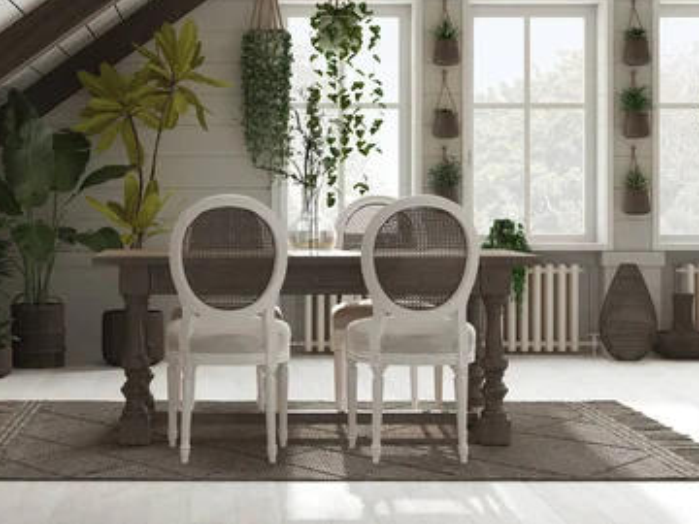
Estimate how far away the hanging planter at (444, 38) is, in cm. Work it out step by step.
Opposite edges: (446, 0), (446, 67)
Physical size ~ 41.7 cm
Size in the image = 67 - 0 = 67 px
Focal length ~ 1350 px
Depth = focal length * physical size / size in the image = 1350 * 41.7 / 67 = 840.2 cm
